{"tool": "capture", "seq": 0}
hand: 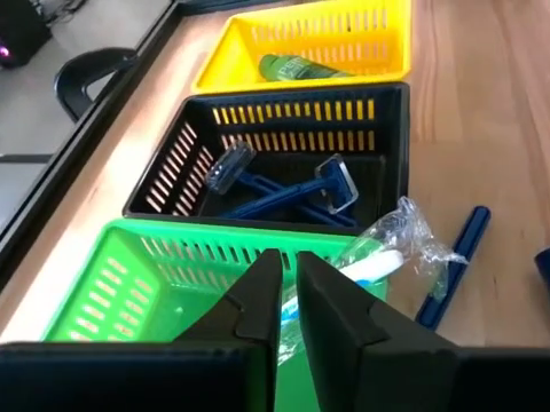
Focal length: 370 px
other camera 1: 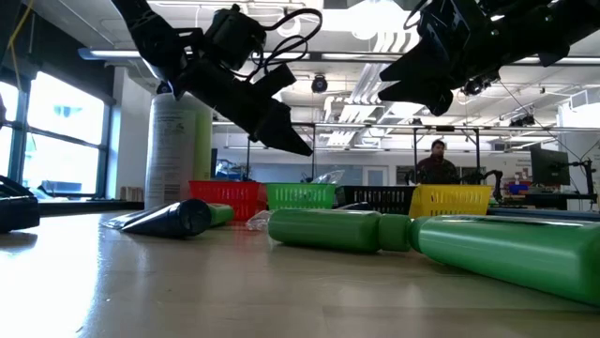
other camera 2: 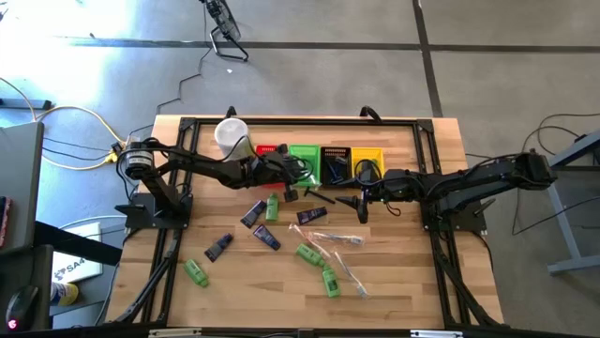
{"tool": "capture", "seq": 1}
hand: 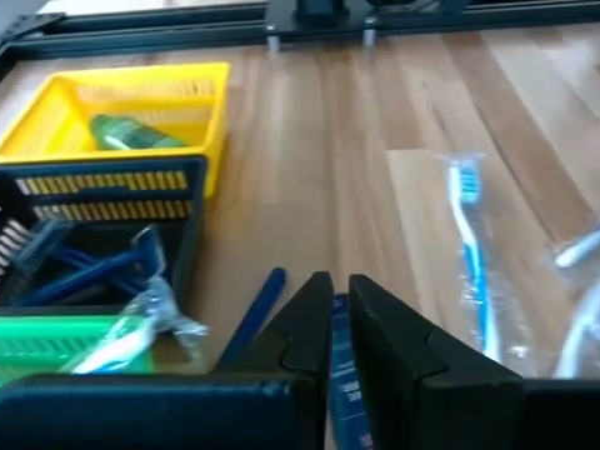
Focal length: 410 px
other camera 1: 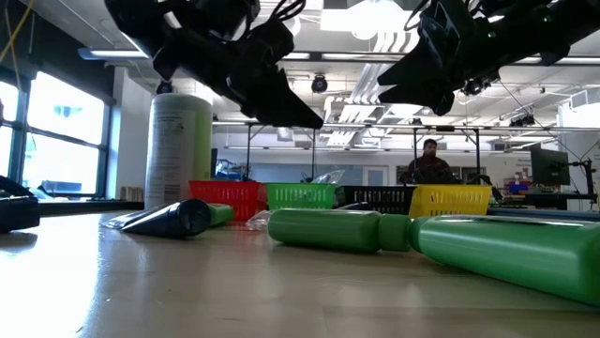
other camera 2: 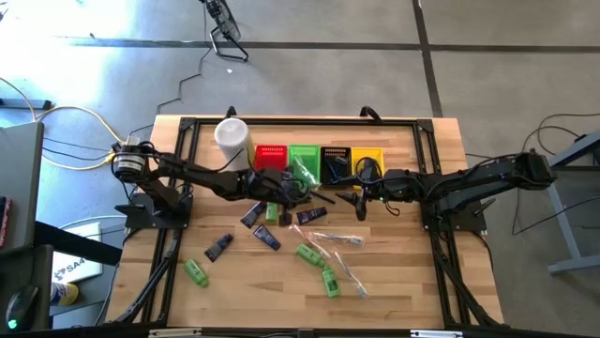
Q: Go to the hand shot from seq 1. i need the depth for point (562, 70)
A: That's 39.5 cm.
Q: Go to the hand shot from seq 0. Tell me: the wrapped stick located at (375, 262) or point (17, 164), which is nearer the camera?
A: the wrapped stick located at (375, 262)
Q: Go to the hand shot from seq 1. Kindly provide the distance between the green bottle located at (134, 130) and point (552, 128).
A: Close to 34.9 cm.
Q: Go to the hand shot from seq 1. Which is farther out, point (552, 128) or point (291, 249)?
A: My answer is point (552, 128).
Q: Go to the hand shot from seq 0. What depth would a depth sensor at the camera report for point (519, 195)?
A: Looks like 22.6 cm.
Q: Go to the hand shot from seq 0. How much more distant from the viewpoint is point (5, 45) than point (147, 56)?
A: Roughly 241.8 cm.
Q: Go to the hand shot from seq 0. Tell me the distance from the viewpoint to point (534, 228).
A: Around 21.1 cm.
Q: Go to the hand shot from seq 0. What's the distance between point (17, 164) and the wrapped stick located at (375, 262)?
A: That's roughly 241.5 cm.
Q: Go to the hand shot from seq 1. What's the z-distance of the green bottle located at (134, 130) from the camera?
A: Roughly 33.2 cm from the viewpoint.
